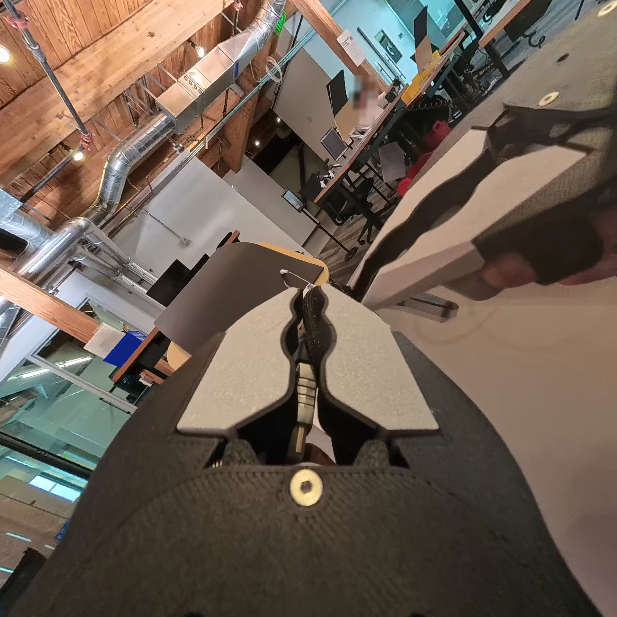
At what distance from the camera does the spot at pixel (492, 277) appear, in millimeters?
125 millimeters.
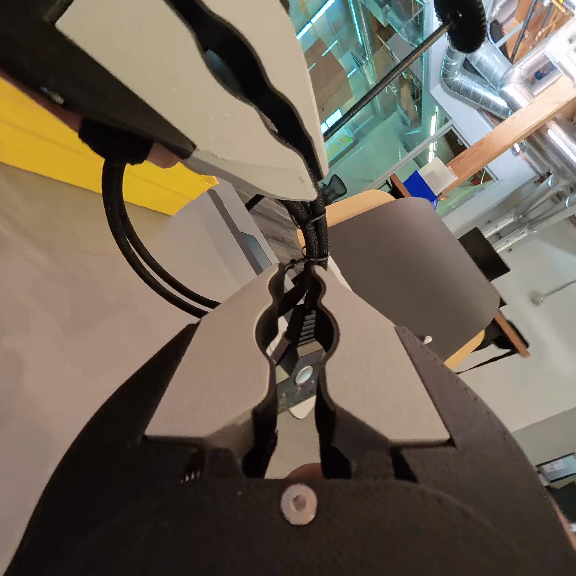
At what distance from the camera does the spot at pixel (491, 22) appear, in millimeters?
2994 millimeters.
